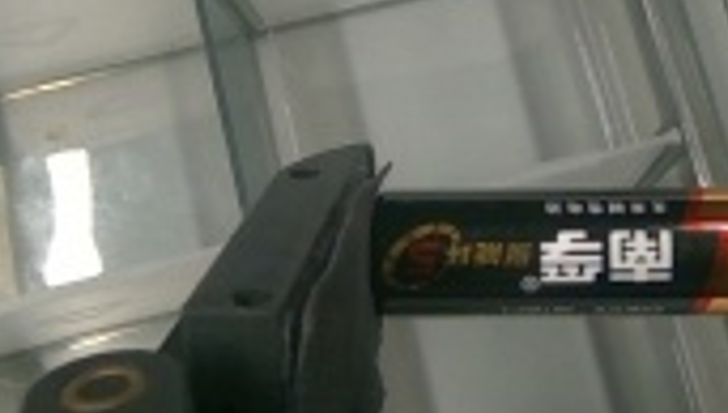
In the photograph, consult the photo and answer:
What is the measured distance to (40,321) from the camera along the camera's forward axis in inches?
5.93

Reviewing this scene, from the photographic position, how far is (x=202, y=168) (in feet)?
0.590

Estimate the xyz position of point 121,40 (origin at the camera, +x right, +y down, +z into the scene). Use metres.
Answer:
(-0.042, -0.030, 0.174)

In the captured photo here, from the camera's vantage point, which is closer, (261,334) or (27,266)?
(261,334)

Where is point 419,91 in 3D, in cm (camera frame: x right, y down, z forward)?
(1.1, -2.2, 17.6)

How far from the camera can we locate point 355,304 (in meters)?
0.083

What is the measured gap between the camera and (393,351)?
0.170 meters

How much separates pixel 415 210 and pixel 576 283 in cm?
1.6

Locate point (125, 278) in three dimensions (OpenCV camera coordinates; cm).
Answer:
(-3.2, 1.0, 13.4)

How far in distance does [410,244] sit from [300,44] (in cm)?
10.1

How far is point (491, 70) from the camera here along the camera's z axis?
0.175 metres

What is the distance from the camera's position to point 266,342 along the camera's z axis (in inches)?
2.60

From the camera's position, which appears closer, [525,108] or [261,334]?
[261,334]

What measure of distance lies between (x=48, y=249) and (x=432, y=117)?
74 millimetres

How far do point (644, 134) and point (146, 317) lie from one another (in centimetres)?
9.4

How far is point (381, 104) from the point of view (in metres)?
0.177

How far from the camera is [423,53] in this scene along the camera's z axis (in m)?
0.177

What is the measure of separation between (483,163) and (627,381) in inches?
1.88

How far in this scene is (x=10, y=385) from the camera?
0.587 feet
